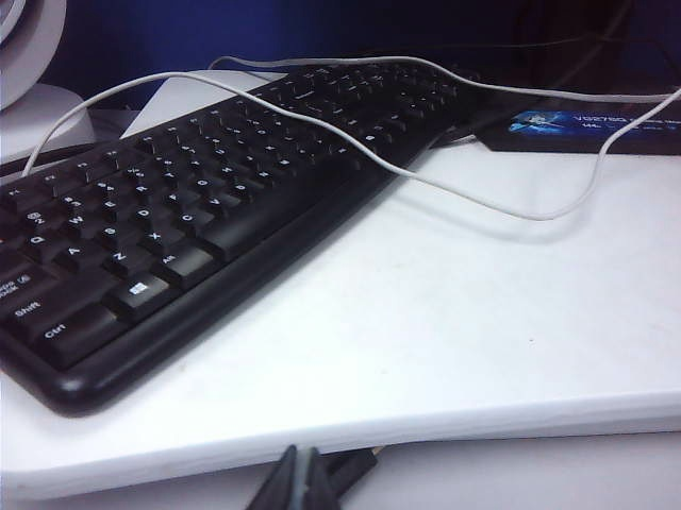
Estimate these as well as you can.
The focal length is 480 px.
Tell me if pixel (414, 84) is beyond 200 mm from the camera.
yes
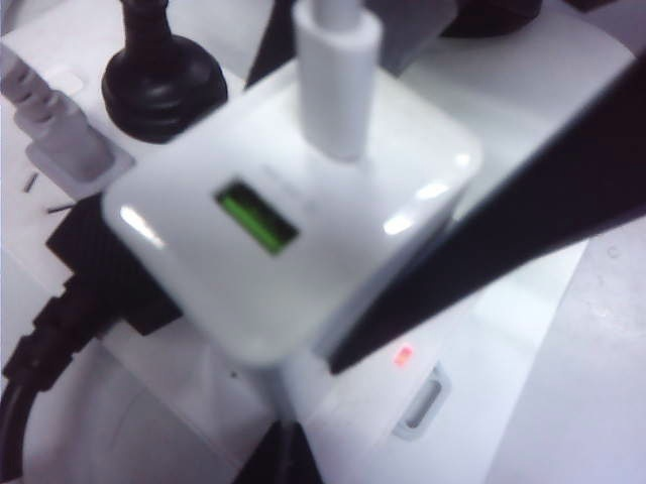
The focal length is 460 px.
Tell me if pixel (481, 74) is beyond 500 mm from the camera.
no
